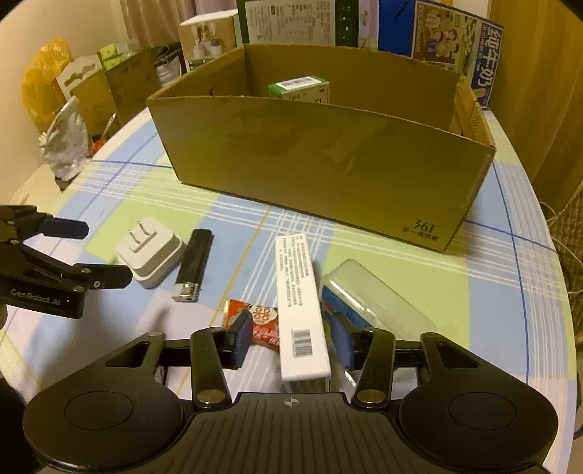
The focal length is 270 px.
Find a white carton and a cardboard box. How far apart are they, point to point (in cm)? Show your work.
White carton: at (304, 359), depth ≈ 14.2 cm
Cardboard box: at (395, 160), depth ≈ 19.3 cm
Difference across the image ≈ 15.0 cm
Depth difference = 19.3 - 14.2 = 5.1 cm
Distance = √(difference across the image² + depth difference²) = √(15.0² + 5.1²) = 15.8 cm
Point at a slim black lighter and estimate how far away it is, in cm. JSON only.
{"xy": [187, 287], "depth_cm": 23.8}
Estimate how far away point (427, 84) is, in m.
0.29
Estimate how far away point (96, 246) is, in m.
0.29
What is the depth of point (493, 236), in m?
0.26
